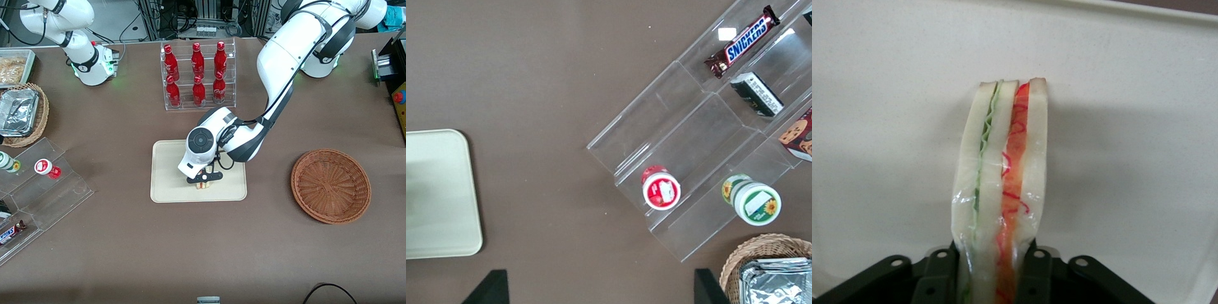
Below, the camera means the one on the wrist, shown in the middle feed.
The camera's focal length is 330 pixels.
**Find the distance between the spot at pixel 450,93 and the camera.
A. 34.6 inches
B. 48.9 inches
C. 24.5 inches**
C

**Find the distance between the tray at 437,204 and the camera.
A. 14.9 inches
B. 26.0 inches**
B

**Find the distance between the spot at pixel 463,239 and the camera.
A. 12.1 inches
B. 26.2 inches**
B

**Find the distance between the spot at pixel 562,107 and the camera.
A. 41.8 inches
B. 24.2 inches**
B

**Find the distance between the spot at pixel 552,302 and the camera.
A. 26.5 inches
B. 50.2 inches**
A

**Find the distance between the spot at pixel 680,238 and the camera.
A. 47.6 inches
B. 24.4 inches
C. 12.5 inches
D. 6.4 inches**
B

